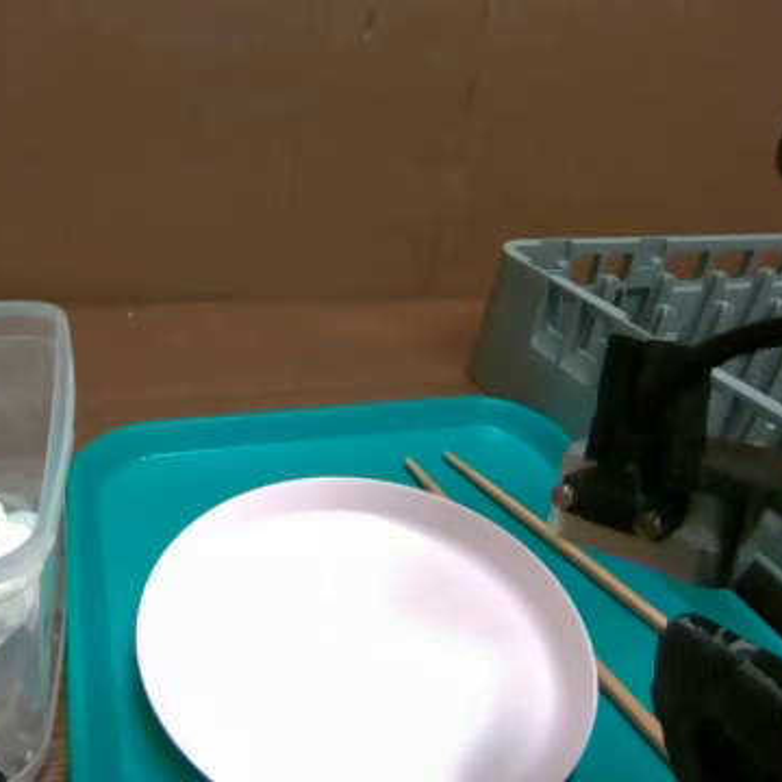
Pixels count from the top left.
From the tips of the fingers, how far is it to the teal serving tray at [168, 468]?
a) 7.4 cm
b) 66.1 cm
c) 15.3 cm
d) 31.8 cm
d
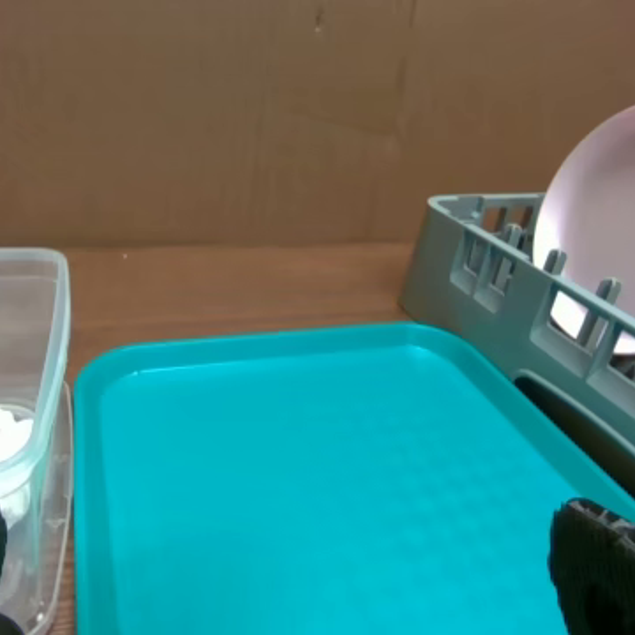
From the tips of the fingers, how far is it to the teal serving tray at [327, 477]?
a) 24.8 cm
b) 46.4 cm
a
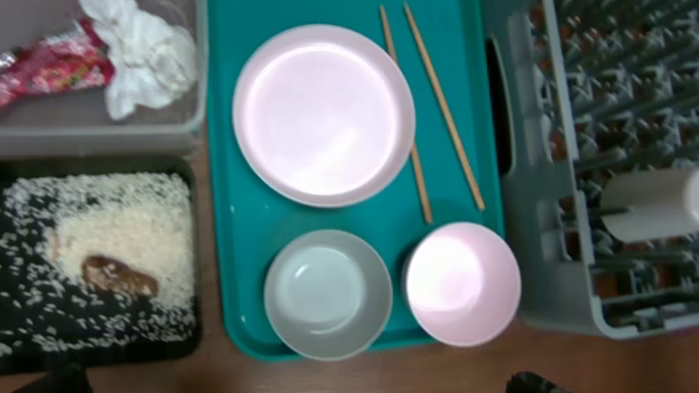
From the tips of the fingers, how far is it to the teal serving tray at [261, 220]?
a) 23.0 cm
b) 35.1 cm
b
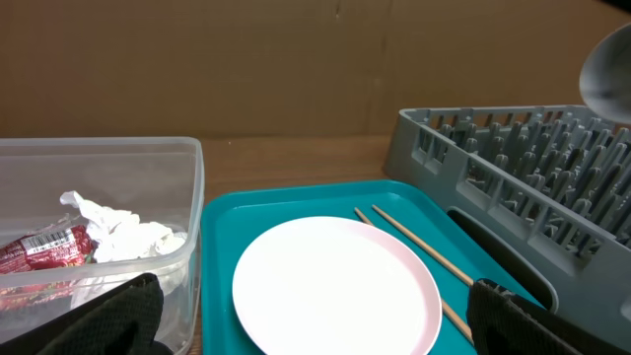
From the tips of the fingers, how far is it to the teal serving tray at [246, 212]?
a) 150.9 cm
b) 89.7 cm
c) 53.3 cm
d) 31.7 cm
d
